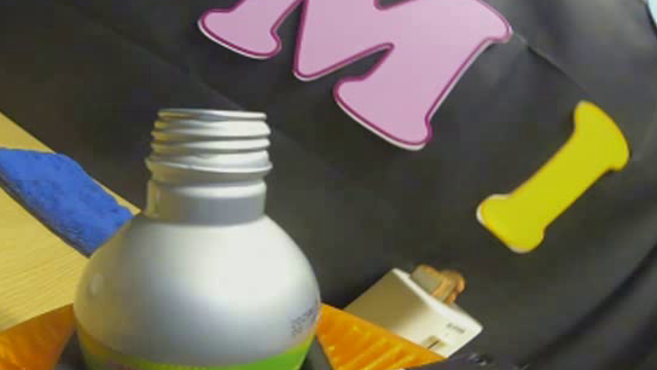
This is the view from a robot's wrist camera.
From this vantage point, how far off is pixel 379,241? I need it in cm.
58.3 centimetres
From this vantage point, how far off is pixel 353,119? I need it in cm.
52.1 centimetres
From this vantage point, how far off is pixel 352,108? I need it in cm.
51.4 centimetres
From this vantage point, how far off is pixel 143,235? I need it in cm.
8.3 centimetres
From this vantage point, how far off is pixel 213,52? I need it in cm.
47.5 centimetres
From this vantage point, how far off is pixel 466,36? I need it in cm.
50.2 centimetres
